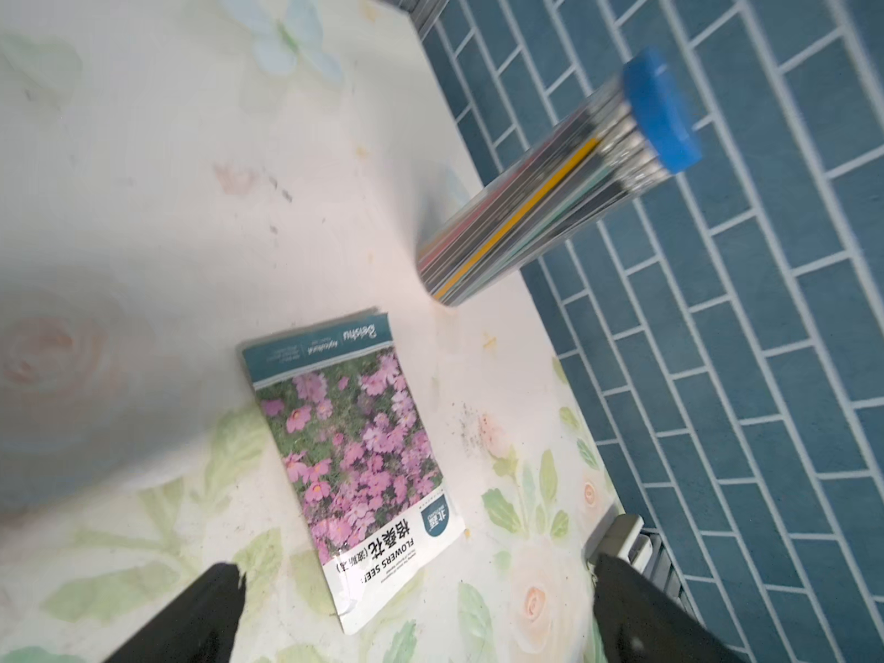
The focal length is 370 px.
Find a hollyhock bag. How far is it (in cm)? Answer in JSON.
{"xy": [326, 374], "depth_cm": 24.9}
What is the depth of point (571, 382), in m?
0.520
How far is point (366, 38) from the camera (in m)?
0.387
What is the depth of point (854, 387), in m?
0.339
